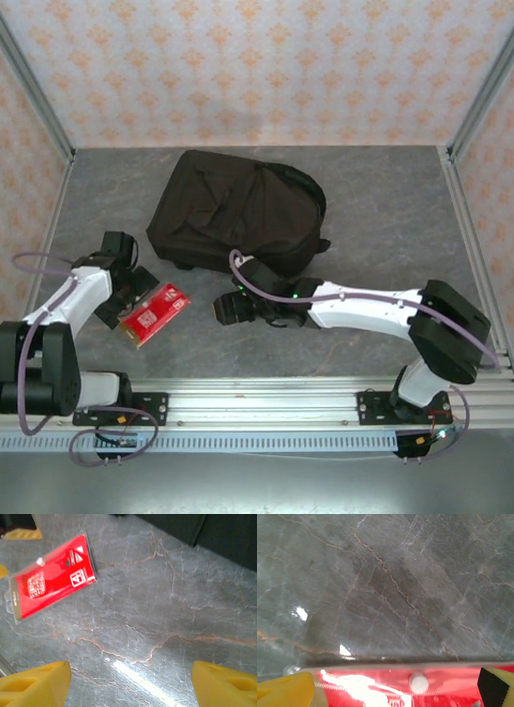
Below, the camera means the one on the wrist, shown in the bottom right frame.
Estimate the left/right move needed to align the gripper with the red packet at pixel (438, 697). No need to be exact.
right by 3 cm
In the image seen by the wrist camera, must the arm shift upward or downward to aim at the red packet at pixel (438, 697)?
down
